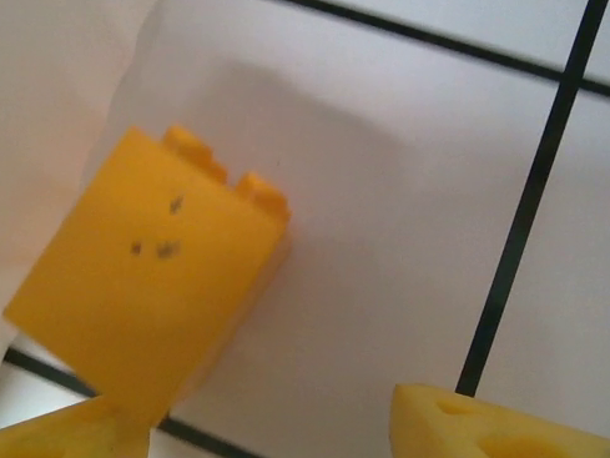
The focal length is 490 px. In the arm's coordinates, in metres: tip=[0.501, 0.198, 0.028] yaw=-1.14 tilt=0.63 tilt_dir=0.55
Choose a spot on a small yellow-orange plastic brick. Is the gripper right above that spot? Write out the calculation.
Small yellow-orange plastic brick: pixel (150, 270)
Spot straight below the gripper: (271, 401)
Gap right in the image: about -0.016 m
Gap up in the image: about 0.025 m
Image right, in the arm's axes = (cos(yaw), sin(yaw)) = (cos(-1.14), sin(-1.14)) = (0.418, -0.909)
Image up, in the arm's axes = (-sin(yaw), cos(yaw)) = (0.909, 0.418)
Move = gap right * image right + gap up * image up = -0.016 * (0.418, -0.909) + 0.025 * (0.909, 0.418) = (0.016, 0.025) m
Target = tip + move = (0.501, 0.198) + (0.016, 0.025) = (0.517, 0.223) m
Distance to move = sqrt(0.016^2 + 0.025^2) = 0.030 m
Lined up (within 0.02 m)? 0.030 >= 0.02, so no
